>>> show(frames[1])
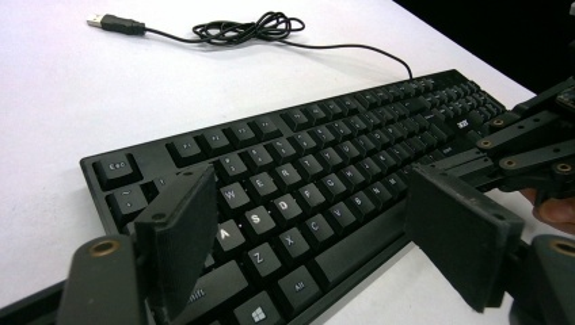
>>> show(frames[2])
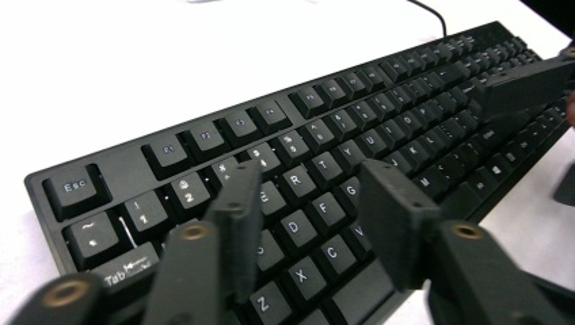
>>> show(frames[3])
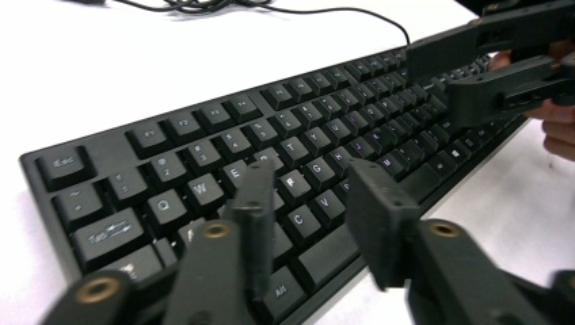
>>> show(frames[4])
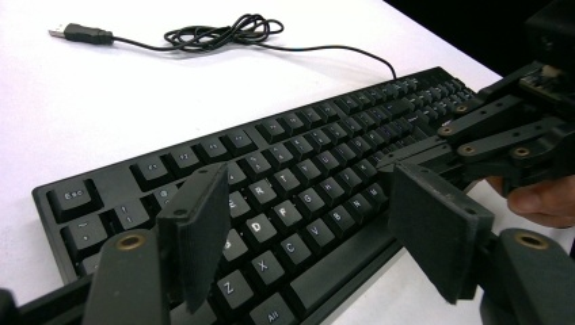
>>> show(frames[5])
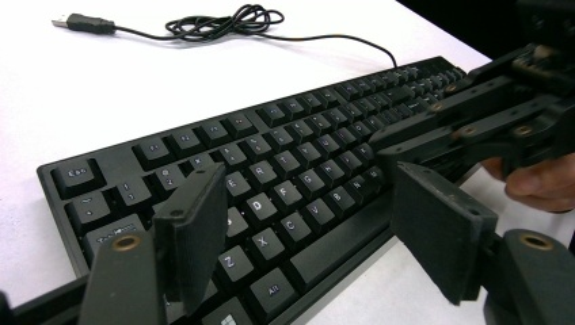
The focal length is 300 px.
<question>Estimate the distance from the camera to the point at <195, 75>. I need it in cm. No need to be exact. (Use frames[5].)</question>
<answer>25 centimetres</answer>
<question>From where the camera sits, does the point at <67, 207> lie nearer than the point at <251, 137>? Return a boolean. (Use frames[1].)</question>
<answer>true</answer>
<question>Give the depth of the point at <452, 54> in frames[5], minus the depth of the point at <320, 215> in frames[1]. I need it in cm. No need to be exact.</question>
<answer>27 centimetres</answer>
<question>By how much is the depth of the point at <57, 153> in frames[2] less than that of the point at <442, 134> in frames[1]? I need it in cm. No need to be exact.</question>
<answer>13 centimetres</answer>
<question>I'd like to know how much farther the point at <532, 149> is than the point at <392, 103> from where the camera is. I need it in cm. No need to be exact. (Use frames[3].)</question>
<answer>6 centimetres</answer>
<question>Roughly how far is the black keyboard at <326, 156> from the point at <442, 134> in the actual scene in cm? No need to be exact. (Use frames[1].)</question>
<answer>13 centimetres</answer>
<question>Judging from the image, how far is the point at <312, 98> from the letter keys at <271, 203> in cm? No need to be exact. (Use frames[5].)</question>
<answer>11 centimetres</answer>
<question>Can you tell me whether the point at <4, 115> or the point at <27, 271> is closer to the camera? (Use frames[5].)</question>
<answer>the point at <27, 271></answer>
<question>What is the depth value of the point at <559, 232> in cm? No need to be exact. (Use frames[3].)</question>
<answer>22 centimetres</answer>
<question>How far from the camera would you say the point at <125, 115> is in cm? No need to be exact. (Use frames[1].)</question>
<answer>20 centimetres</answer>
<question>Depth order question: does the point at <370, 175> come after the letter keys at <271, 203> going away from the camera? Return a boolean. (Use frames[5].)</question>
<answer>true</answer>
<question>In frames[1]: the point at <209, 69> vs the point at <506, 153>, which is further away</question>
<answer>the point at <209, 69></answer>
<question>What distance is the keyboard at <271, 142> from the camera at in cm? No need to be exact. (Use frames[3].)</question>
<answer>17 centimetres</answer>
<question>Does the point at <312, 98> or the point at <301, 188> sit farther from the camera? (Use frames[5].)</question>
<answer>the point at <312, 98></answer>
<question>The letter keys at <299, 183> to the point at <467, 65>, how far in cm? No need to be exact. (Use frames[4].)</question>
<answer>43 centimetres</answer>
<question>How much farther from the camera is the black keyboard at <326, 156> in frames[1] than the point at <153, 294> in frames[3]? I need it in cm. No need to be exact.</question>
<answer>14 centimetres</answer>
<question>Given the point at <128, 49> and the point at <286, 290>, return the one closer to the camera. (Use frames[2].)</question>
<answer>the point at <286, 290></answer>
